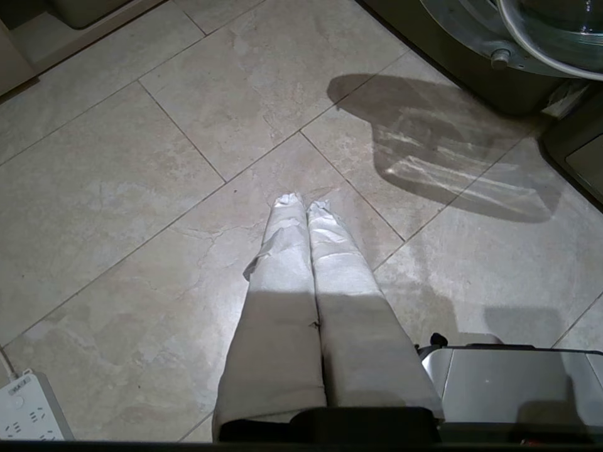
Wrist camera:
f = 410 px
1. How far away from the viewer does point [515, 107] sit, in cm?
Approximately 97.3 cm
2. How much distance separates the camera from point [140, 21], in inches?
Approximately 40.2 in
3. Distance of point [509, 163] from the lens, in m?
Approximately 0.979 m
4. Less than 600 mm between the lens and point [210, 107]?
No
